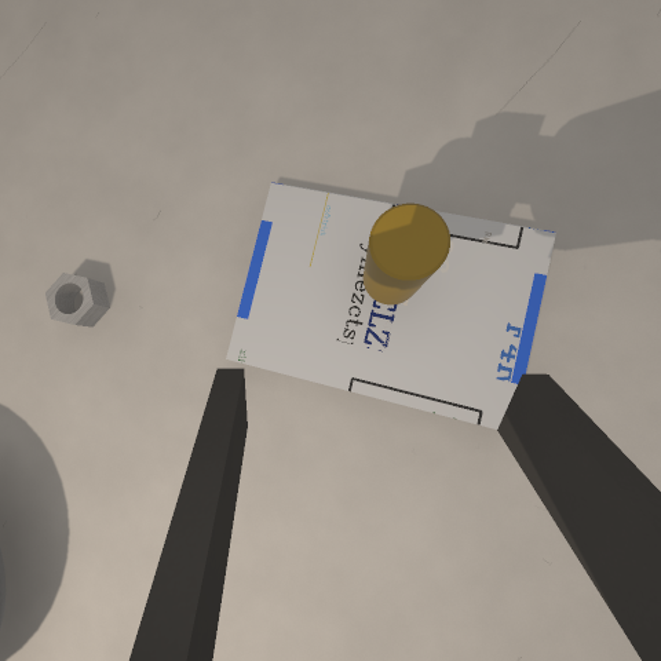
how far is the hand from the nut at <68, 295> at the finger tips about 23.7 cm
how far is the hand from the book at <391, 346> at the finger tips about 11.2 cm
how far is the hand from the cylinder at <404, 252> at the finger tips about 6.9 cm
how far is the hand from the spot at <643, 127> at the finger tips about 25.3 cm
